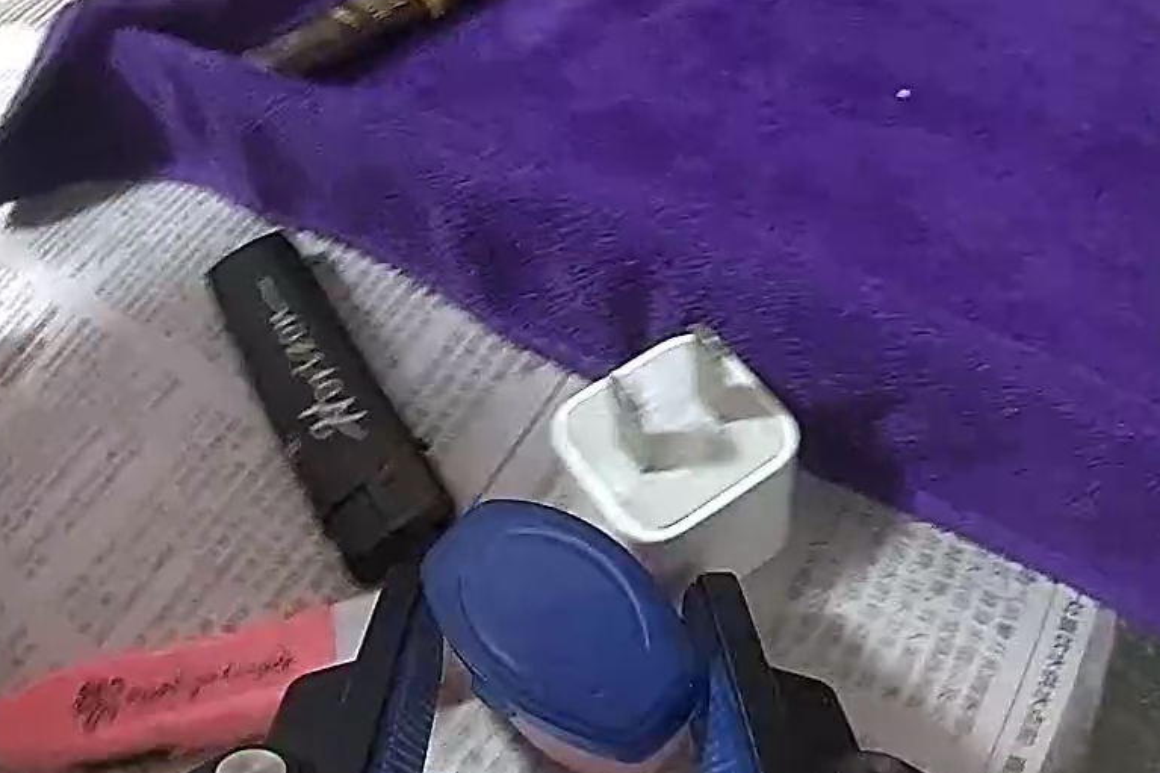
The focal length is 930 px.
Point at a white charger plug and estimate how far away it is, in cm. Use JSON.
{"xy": [676, 460], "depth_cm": 12.0}
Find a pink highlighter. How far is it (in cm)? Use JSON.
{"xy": [159, 687], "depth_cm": 12.4}
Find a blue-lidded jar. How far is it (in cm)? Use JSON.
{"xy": [555, 642], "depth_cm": 9.9}
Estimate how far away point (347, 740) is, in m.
0.082
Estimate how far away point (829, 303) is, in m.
0.119
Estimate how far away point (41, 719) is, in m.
0.122
